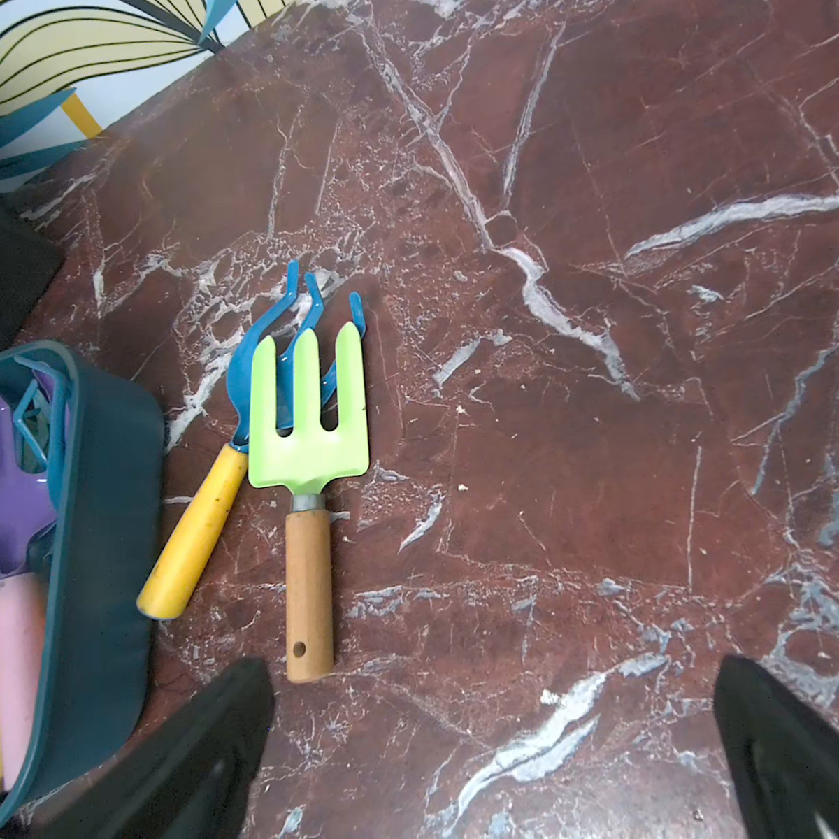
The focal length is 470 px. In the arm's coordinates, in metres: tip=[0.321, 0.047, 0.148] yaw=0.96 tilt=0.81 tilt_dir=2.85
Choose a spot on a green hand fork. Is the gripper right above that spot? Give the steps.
Green hand fork: pixel (317, 456)
Where the gripper would land: (584, 616)
Error right in the picture ≈ -0.147 m
Error up in the picture ≈ 0.077 m
Picture right, in the arm's axes = (cos(yaw), sin(yaw)) = (cos(0.96), sin(0.96)) = (0.574, 0.819)
Picture up, in the arm's axes = (-sin(yaw), cos(yaw)) = (-0.819, 0.574)
Move = error right × picture right + error up × picture up = -0.147 × (0.574, 0.819) + 0.077 × (-0.819, 0.574) = (-0.147, -0.076) m
New position = tip + move = (0.321, 0.047) + (-0.147, -0.076) = (0.174, -0.029) m
Distance to move = √((-0.147)² + (-0.076)²) = 0.165 m
Lined up (within 0.02 m)? 0.165 ≥ 0.02, so no
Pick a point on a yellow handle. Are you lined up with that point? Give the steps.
Yellow handle: pixel (187, 551)
Where the gripper would land: (584, 616)
Error right in the picture ≈ -0.227 m
Error up in the picture ≈ 0.026 m
Picture right, in the arm's axes = (cos(yaw), sin(yaw)) = (cos(0.96), sin(0.96)) = (0.574, 0.819)
Picture up, in the arm's axes = (-sin(yaw), cos(yaw)) = (-0.819, 0.574)
Move = error right × picture right + error up × picture up = -0.227 × (0.574, 0.819) + 0.026 × (-0.819, 0.574) = (-0.152, -0.171) m
New position = tip + move = (0.321, 0.047) + (-0.152, -0.171) = (0.169, -0.124) m
Distance to move = √((-0.152)² + (-0.171)²) = 0.229 m
Lined up (within 0.02 m)? 0.229 ≥ 0.02, so no
